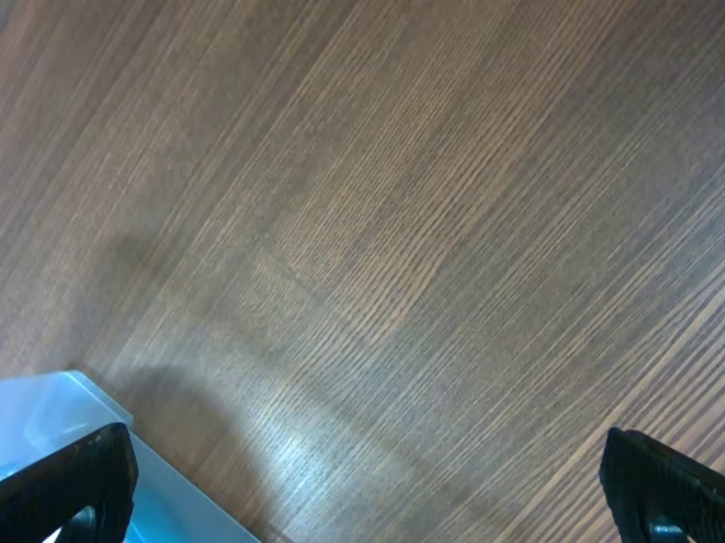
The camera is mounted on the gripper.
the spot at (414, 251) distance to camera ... 29 centimetres
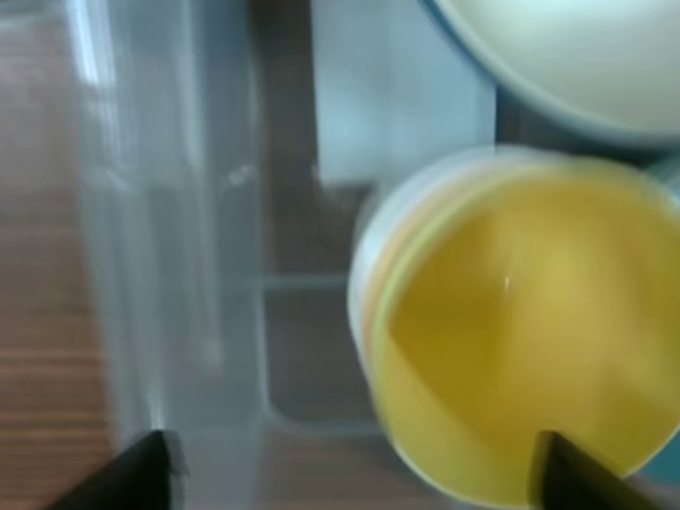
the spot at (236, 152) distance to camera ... 23 centimetres
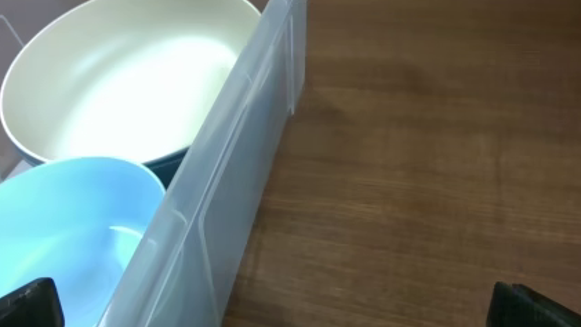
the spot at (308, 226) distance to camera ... 30 centimetres
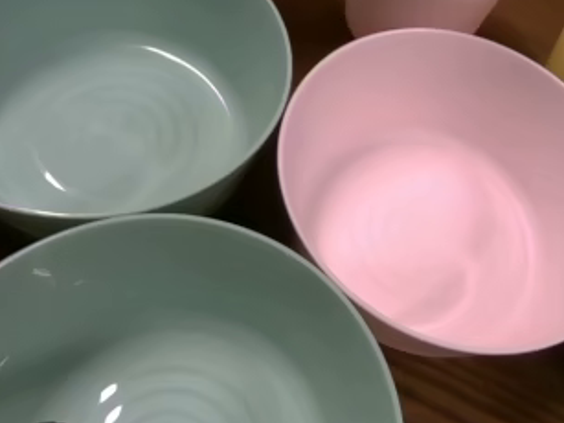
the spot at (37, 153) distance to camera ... 23 centimetres
